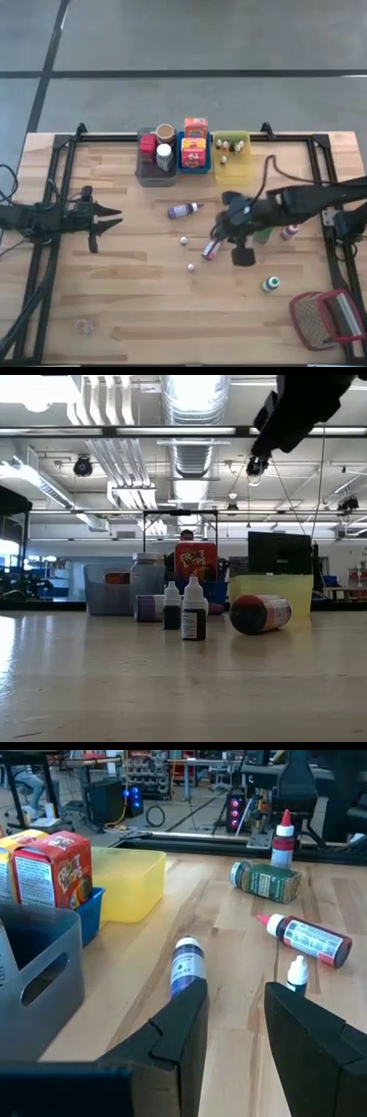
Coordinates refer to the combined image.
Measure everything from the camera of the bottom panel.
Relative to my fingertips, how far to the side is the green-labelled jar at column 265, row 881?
Right by 7.7 centimeters
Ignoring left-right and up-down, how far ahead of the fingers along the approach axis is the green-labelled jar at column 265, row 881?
39.4 centimeters
